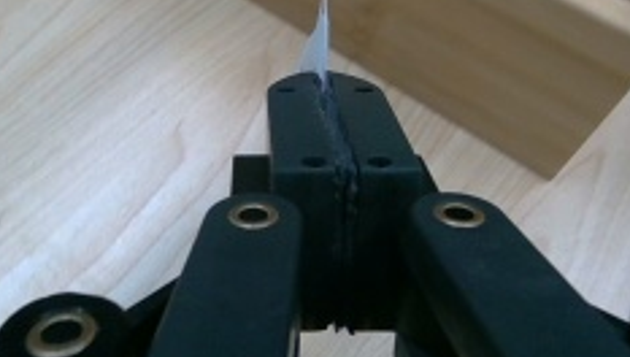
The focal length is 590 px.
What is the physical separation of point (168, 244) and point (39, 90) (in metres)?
0.087

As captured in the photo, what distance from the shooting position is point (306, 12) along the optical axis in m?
0.241

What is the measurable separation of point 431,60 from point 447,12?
0.95 inches

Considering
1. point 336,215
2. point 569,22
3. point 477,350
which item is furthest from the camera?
point 569,22

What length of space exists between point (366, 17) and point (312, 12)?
2.7cm

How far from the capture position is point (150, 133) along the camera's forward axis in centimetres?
22.0

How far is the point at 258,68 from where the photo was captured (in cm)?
24.1

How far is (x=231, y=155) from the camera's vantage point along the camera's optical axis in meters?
0.219

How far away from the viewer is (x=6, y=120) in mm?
218

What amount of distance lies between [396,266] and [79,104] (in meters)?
0.179

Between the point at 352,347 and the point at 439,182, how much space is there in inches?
2.73

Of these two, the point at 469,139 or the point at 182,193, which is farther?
the point at 469,139

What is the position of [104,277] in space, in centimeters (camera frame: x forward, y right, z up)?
(19.2, -7.0, -3.2)

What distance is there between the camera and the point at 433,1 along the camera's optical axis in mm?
198

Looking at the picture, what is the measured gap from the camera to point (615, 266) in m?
0.212

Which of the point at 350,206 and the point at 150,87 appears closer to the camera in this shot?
the point at 350,206

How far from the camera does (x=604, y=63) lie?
17.7cm

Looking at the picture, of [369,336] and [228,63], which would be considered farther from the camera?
[228,63]

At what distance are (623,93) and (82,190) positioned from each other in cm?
18.0

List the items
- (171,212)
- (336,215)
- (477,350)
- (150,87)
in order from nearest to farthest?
(477,350), (336,215), (171,212), (150,87)

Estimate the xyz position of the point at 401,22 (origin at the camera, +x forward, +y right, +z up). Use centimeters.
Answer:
(21.4, 3.1, 5.7)

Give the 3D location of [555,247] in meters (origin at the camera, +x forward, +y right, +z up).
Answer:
(0.213, 0.084, -0.024)

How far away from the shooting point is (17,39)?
0.779 feet
